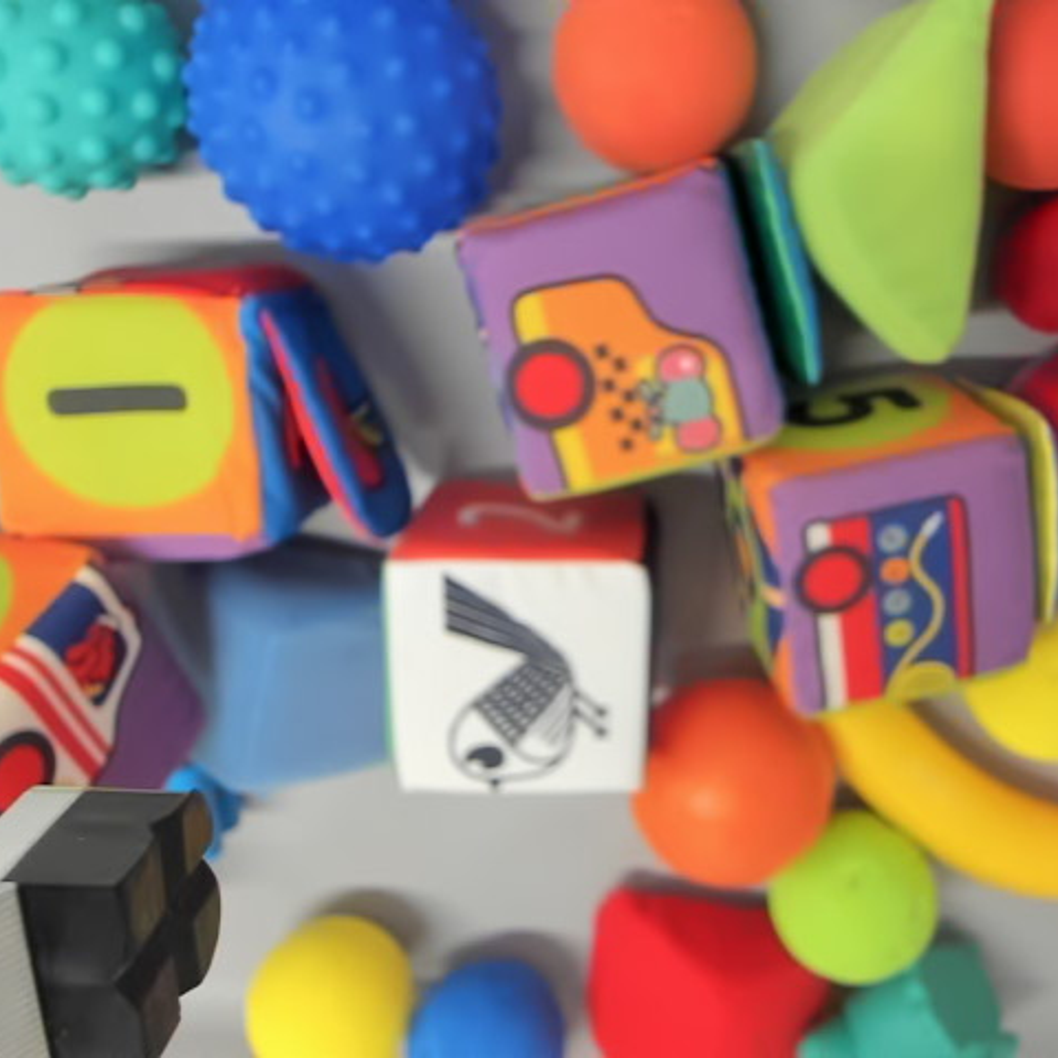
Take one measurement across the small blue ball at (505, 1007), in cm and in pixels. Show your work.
Real size ≈ 5.3 cm
Opposite edges: (419, 1007), (558, 1007)
Size in the image = 558 - 419 = 139 px
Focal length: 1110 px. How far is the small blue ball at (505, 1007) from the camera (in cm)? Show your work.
Distance from the camera = focal length · real size / size in the image = 1110 · 5.3 / 139 = 42.3 cm
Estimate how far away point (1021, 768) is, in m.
0.43
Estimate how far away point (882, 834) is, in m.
0.40
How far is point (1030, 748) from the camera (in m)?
0.38
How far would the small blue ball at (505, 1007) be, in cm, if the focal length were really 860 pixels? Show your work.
Distance from the camera = focal length · real size / size in the image = 860 · 5.3 / 139 = 32.8 cm
